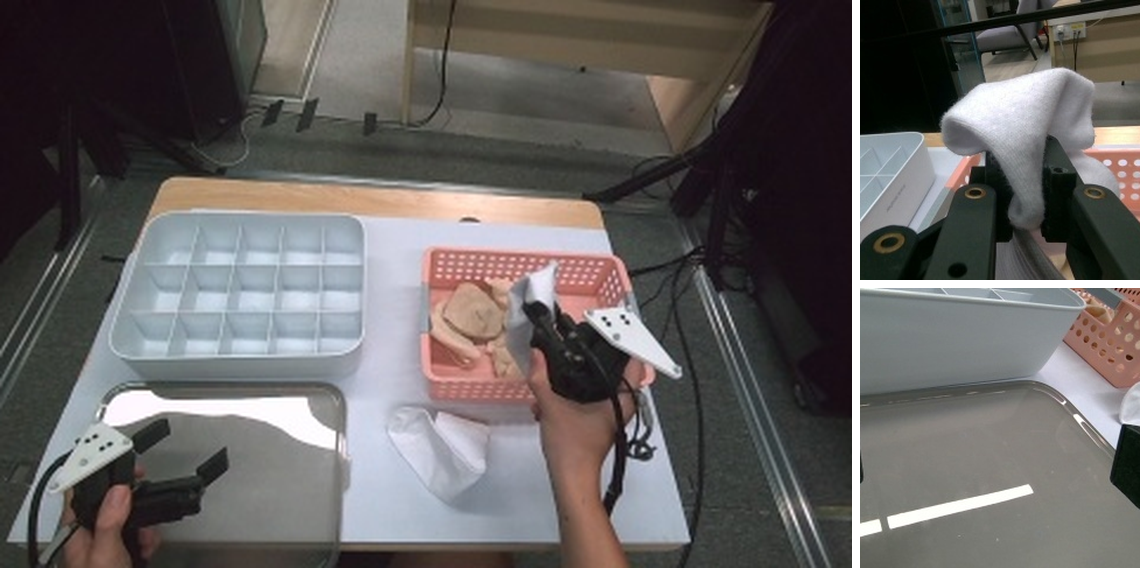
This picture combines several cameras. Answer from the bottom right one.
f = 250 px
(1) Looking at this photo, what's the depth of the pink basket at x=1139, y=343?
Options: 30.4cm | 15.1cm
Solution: 30.4cm
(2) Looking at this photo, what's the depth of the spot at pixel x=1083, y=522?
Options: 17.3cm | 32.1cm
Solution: 17.3cm
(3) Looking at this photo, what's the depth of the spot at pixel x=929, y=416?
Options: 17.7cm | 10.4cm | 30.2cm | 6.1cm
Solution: 17.7cm
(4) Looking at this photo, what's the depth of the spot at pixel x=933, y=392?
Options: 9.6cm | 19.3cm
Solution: 19.3cm
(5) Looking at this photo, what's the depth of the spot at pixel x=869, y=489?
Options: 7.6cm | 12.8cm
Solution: 12.8cm
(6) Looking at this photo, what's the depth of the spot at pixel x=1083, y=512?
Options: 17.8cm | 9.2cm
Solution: 17.8cm
